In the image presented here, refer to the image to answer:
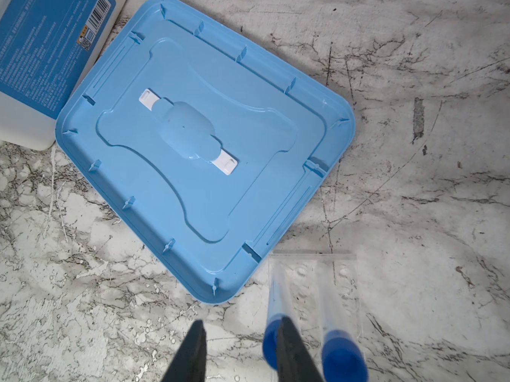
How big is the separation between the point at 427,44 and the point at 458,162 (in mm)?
121

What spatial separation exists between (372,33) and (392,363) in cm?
31.0

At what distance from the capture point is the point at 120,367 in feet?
0.882

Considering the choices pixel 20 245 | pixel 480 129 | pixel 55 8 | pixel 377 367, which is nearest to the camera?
pixel 377 367

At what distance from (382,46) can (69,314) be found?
0.463m

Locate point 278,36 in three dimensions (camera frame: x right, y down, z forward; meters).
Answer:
(0.027, -0.177, 0.312)

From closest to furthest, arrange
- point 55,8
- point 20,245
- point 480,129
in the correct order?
1. point 480,129
2. point 55,8
3. point 20,245

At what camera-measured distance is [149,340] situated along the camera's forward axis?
26.9 cm

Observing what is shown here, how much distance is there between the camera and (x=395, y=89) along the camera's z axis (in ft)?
0.900

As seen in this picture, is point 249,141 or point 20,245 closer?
point 249,141

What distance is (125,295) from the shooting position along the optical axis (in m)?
0.284

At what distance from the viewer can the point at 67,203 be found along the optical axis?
323 millimetres

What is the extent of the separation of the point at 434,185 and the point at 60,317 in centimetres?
43.5

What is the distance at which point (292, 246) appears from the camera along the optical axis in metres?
0.261

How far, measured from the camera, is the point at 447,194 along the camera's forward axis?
247 millimetres

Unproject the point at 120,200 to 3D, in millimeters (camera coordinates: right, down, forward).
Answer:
(-168, 11, 303)

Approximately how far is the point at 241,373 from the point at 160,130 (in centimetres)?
26.9

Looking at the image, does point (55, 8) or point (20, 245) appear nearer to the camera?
point (55, 8)

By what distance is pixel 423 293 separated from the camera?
0.773 feet

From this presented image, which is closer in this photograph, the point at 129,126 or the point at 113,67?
the point at 129,126

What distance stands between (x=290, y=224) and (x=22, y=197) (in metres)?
0.378

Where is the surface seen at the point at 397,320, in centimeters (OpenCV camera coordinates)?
(12.5, 10.7, 23.4)

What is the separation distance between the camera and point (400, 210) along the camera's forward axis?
0.823ft
